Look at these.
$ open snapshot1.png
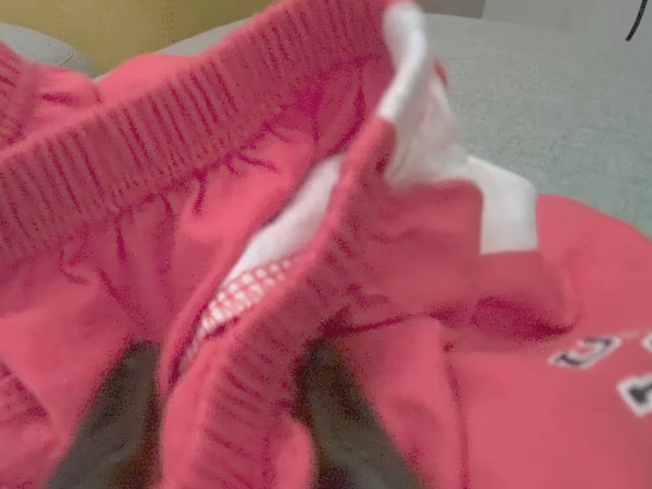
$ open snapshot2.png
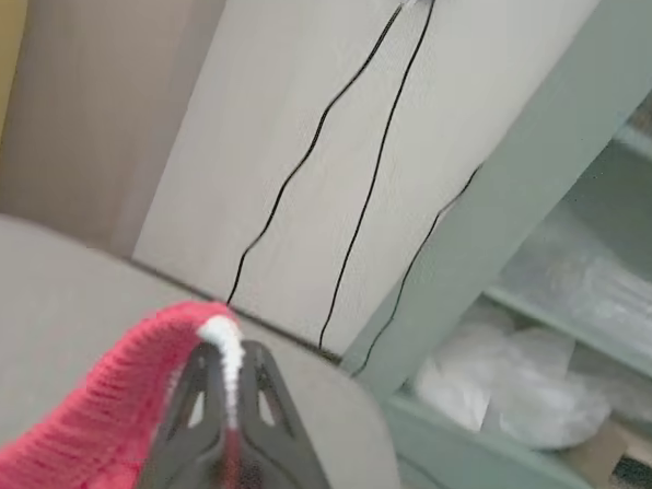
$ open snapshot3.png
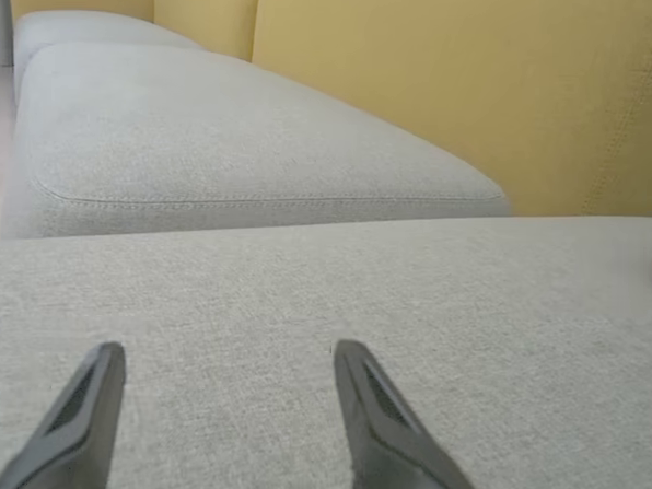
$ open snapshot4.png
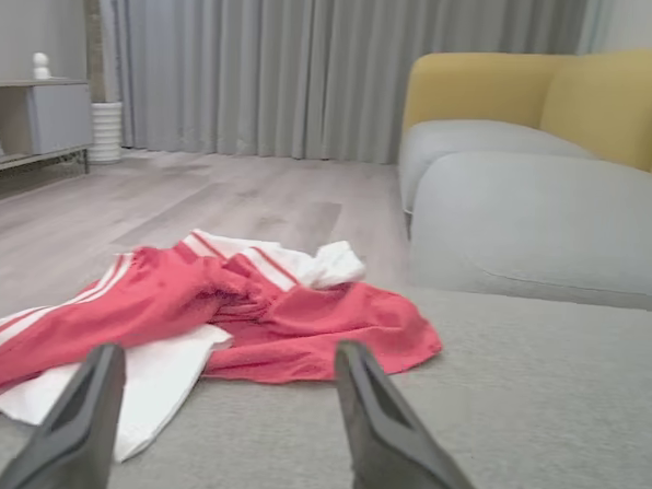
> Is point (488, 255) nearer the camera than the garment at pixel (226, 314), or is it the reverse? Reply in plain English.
the garment at pixel (226, 314)
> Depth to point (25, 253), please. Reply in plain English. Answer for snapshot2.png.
Point (25, 253) sits about 0.489 m away.
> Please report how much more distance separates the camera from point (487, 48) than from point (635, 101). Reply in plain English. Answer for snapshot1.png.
Roughly 0.063 m.
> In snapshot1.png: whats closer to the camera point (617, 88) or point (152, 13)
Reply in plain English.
Point (617, 88) is closer to the camera.
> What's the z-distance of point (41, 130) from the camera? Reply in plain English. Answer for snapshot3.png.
Close to 0.584 m.
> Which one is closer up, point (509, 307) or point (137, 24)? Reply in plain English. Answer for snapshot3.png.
Closer: point (509, 307)
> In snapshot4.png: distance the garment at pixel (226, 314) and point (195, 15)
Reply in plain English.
It comes to 3.790 m.
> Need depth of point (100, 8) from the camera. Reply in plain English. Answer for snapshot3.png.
2.394 m.
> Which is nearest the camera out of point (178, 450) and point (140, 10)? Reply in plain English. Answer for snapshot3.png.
point (178, 450)
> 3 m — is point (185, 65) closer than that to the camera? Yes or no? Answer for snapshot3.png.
yes
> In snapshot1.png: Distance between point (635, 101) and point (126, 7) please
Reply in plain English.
~0.462 m
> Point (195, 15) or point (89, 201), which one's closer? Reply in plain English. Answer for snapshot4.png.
Point (89, 201) is nearer.
